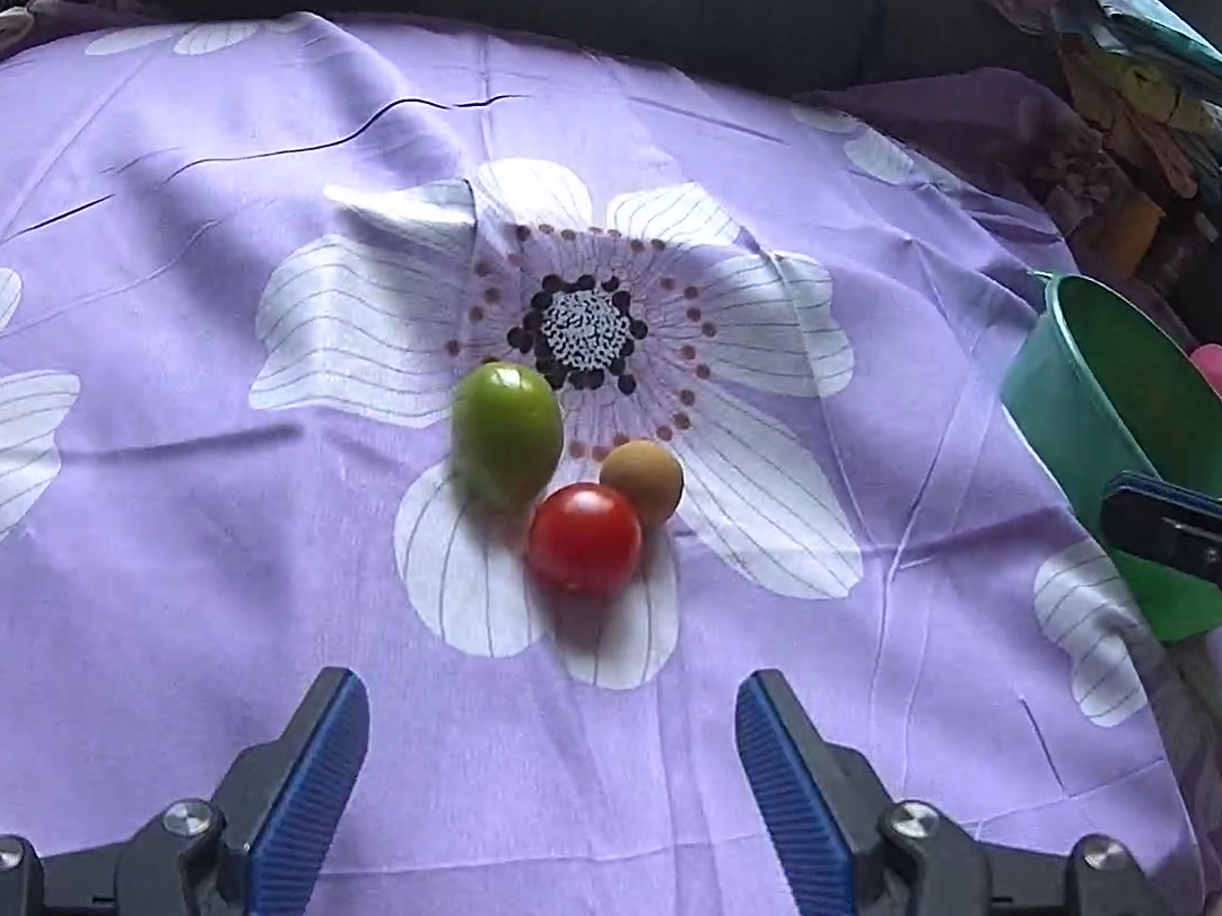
How wide does the oval green fruit at (505, 432) measure?
Options: 1.7 centimeters | 3.2 centimeters | 11.5 centimeters | 6.0 centimeters
Answer: 3.2 centimeters
longest dimension the oval green fruit at (505, 432)
Options: 4.5 centimeters | 1.7 centimeters | 7.3 centimeters | 2.8 centimeters
Answer: 4.5 centimeters
For the log: distance between the small tan-brown round fruit at (640, 482) and the round red cherry tomato at (584, 537)?
Options: 5.9 centimeters | 3.2 centimeters
Answer: 3.2 centimeters
Pick the farther one: the purple flowered tablecloth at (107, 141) or the oval green fruit at (505, 432).
Options: the purple flowered tablecloth | the oval green fruit
Answer: the purple flowered tablecloth
